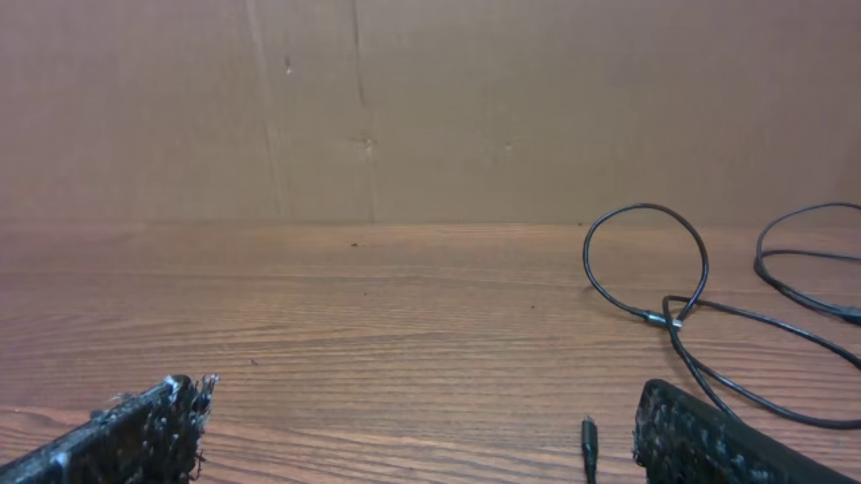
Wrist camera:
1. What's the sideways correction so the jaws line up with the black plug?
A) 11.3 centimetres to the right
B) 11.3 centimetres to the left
A)
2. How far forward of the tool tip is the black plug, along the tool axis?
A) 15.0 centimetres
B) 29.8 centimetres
A)
